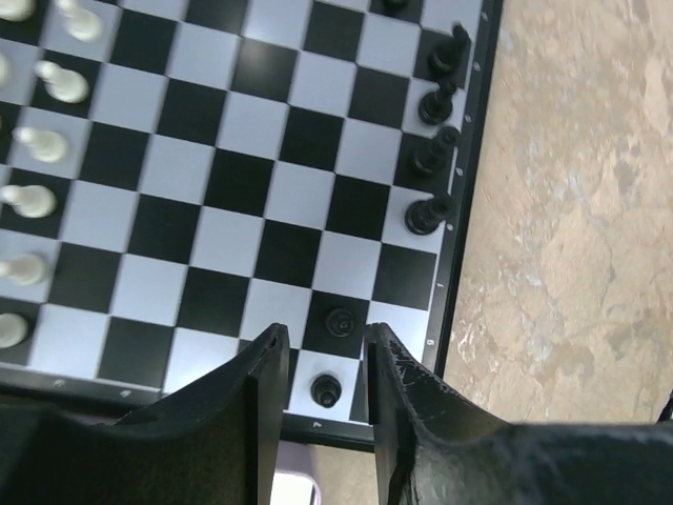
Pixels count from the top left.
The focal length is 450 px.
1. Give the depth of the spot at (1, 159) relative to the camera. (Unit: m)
0.229 meters
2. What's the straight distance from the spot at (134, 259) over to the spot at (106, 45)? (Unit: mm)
112 millimeters
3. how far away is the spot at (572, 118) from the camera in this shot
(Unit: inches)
10.9 inches
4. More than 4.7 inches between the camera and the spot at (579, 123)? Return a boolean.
true
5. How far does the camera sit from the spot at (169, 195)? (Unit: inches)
9.2 inches
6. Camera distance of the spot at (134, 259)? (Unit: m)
0.231 meters
